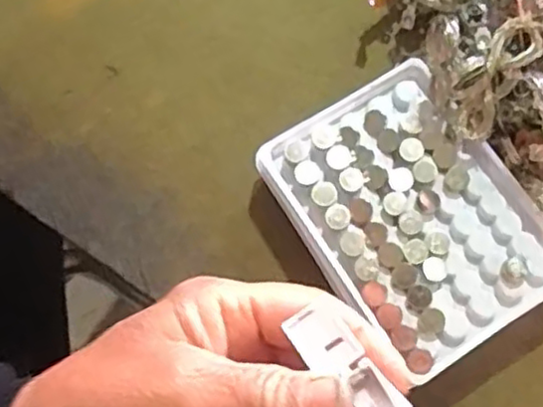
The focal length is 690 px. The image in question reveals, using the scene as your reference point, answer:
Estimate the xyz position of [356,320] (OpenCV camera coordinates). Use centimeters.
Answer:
(3.2, 4.4, 26.0)

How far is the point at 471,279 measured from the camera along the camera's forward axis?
1.002 feet

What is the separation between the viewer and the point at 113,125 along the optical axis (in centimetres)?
36.4

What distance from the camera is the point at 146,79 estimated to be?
37.3 centimetres

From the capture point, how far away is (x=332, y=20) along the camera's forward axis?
0.38m

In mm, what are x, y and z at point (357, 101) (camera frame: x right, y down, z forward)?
(42, -49, 334)

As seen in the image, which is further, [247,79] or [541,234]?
[247,79]

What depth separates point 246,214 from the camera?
0.35 metres

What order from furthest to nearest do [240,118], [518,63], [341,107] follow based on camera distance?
1. [240,118]
2. [341,107]
3. [518,63]

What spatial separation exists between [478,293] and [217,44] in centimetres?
19.0

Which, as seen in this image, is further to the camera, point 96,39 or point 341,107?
point 96,39

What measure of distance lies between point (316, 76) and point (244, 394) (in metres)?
0.19

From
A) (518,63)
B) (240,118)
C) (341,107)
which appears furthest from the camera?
(240,118)

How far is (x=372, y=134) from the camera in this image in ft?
1.07

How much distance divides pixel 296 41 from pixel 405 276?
5.78 inches

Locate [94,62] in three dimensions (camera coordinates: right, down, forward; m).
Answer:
(-0.092, -0.074, 0.375)

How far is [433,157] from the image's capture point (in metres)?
0.32

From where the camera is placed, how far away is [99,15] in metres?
0.39

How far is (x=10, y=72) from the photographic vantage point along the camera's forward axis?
0.38 meters

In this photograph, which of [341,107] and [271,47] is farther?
[271,47]

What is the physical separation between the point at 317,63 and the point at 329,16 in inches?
1.16

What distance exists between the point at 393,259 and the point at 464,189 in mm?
48

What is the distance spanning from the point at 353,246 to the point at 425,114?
74 mm
